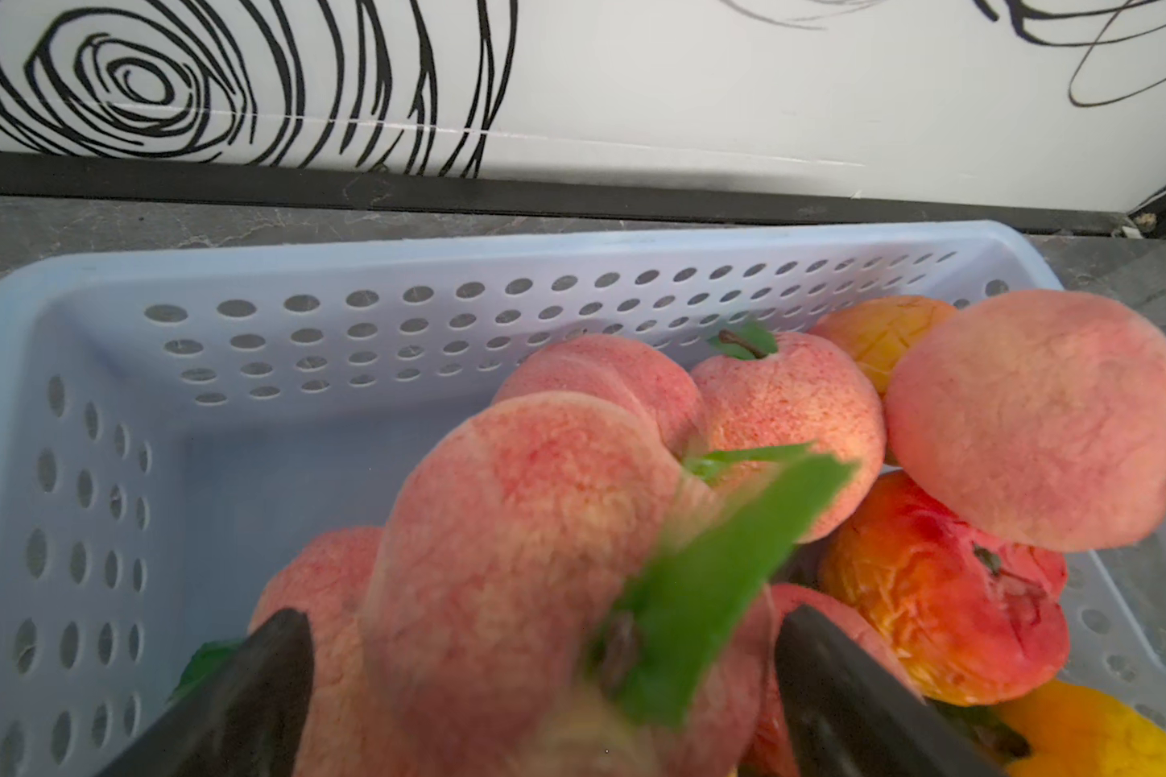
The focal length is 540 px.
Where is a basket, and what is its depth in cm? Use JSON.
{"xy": [184, 411], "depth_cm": 16.2}
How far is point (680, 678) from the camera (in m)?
0.07
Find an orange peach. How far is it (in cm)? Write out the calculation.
Location: (1032, 401)
Edge pixels: (1021, 541), (1042, 290)
Apparent span = √((1042 − 1021)² + (541 − 290)²) = 252 px
Actual span ≈ 6.6 cm
Distance = focal length × actual span / apparent span = 540 × 6.6 / 252 = 14.1 cm
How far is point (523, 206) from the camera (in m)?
0.29
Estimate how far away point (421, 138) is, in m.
0.27
